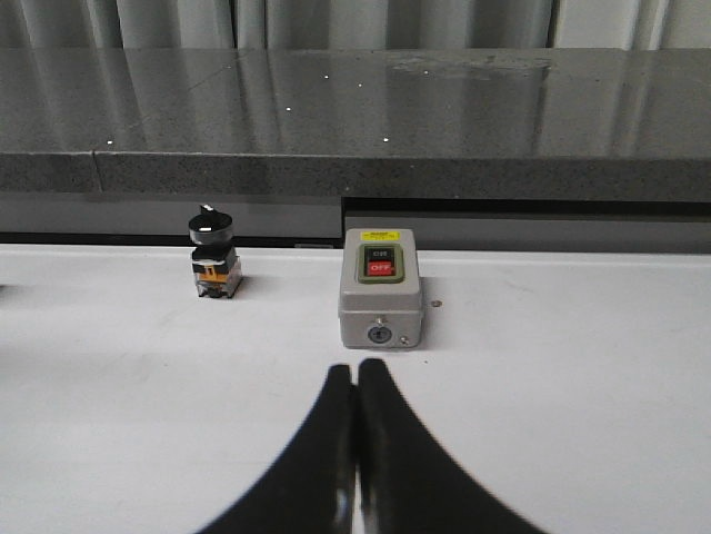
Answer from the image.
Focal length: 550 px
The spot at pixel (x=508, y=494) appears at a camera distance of 289 mm.
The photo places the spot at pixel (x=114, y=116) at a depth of 598 mm.
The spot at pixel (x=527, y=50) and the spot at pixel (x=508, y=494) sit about 859 mm from each other.
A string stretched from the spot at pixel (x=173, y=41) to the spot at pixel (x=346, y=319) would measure 905 mm.
